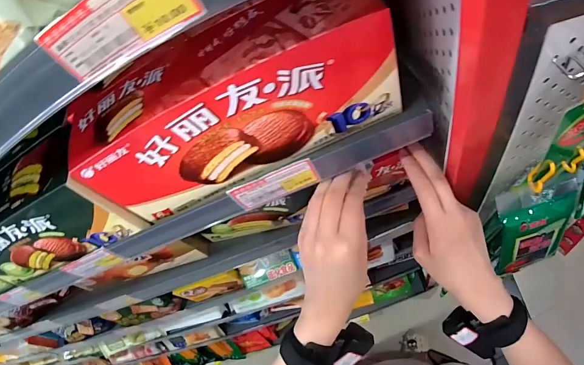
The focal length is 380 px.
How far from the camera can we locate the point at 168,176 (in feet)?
0.91

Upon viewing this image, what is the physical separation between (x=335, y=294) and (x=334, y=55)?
0.20 m

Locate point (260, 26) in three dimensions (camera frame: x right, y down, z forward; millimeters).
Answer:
(-21, -100, 226)

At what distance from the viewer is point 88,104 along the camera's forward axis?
0.26 meters

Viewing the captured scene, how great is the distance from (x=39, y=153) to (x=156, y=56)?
13.3 centimetres

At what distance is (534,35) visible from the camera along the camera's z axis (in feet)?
0.53

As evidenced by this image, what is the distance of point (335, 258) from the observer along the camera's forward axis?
294 millimetres

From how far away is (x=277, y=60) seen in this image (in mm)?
216

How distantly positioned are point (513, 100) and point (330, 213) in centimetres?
17.1

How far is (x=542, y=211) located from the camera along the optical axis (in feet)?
1.00

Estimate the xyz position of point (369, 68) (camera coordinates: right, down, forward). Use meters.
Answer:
(0.052, -0.078, 0.243)

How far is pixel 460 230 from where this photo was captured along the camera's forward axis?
0.32 meters

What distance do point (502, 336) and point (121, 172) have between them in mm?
371

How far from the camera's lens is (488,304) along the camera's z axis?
1.042 feet

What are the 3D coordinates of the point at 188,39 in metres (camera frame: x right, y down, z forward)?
(-0.074, -0.100, 0.245)

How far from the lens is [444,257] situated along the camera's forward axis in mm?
331
